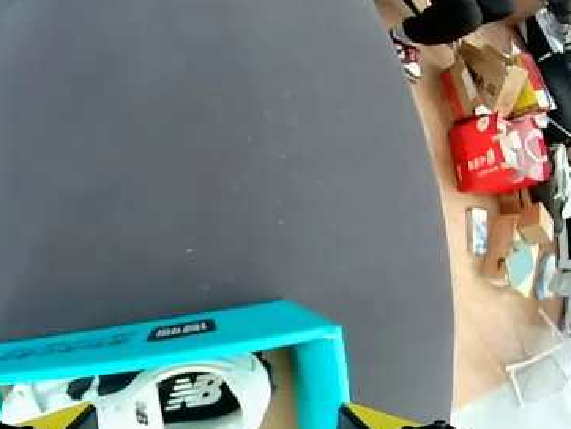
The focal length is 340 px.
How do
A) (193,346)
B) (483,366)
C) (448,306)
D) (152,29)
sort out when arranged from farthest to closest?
(483,366) → (448,306) → (152,29) → (193,346)

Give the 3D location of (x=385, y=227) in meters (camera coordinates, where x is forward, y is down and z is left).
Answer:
(0.388, 0.012, -0.120)

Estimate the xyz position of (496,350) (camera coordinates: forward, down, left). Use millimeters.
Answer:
(1353, 600, -1112)

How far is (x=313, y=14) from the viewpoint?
1.350 feet

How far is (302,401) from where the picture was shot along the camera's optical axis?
0.314 m

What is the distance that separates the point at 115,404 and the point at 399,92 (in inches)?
19.07

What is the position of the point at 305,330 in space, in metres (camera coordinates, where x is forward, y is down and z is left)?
(0.208, 0.074, -0.014)

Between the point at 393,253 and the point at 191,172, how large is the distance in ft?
0.814

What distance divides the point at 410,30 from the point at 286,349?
4.599 ft

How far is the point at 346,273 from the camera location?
1.207ft

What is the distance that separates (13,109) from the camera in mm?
298

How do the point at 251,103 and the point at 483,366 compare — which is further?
the point at 483,366

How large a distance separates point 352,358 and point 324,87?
324 millimetres

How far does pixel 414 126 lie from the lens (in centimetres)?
42.2

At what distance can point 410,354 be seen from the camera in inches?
14.92

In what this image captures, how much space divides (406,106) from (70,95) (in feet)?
1.384

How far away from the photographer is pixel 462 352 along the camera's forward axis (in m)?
1.289

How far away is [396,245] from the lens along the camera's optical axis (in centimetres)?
39.0

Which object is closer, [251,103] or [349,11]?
[251,103]

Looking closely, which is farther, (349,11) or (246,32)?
(349,11)

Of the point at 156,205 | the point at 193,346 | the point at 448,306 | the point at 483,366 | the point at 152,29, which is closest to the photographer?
the point at 193,346

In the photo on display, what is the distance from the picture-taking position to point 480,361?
131.8 centimetres

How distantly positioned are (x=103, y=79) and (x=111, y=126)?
68 mm
